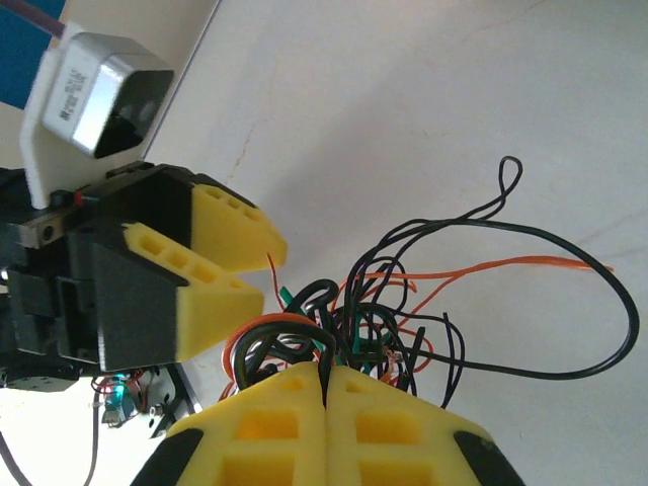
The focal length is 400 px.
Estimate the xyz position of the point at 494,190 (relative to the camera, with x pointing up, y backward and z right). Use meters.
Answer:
(0.030, -0.228, 0.099)

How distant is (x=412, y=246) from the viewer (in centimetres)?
25.5

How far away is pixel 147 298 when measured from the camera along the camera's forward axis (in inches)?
5.79

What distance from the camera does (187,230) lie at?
0.222m

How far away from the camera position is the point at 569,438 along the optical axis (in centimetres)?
18.2

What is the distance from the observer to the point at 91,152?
15.7cm

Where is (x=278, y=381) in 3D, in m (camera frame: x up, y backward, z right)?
(-0.029, -0.082, -0.009)

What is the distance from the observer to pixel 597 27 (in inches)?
8.23

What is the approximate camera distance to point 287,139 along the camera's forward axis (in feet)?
1.173

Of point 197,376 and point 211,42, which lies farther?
point 211,42

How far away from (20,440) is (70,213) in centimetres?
71.1

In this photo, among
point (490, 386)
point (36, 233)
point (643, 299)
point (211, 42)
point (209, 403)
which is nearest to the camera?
point (36, 233)

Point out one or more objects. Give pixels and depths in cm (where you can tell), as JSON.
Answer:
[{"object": "cables", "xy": [367, 322]}, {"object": "white table", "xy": [425, 91], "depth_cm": 27.2}]

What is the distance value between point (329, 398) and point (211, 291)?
9.0 centimetres

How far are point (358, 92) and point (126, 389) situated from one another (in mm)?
392

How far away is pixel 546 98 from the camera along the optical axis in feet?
0.719

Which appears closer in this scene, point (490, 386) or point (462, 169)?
point (490, 386)

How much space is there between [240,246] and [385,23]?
0.705ft
